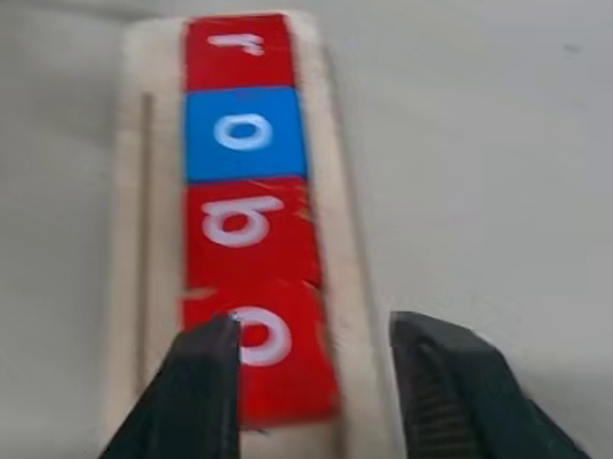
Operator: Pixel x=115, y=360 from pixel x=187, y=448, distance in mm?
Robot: 87 millimetres
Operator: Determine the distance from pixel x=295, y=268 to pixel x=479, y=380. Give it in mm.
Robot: 76 millimetres
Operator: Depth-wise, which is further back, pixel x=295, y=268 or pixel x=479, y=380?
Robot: pixel x=295, y=268
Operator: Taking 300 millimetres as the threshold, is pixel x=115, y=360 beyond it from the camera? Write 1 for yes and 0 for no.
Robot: 0
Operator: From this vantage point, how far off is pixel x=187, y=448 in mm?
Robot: 65 millimetres
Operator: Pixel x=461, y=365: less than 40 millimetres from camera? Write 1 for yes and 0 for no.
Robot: 0
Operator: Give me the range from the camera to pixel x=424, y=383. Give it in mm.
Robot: 84 millimetres
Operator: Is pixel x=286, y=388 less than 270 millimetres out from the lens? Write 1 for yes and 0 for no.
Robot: 1
